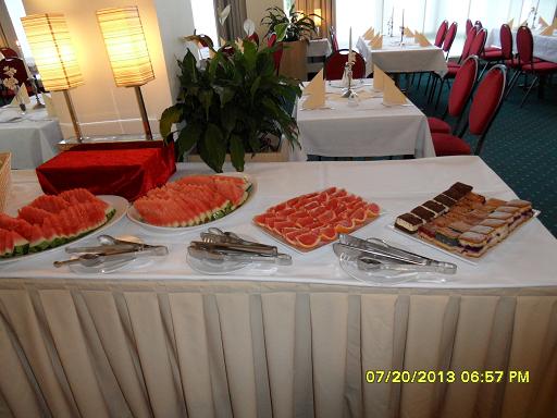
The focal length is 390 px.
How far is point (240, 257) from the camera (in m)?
1.039
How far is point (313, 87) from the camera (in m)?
2.427
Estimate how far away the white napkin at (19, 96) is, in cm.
306.8
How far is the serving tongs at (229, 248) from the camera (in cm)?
115.9
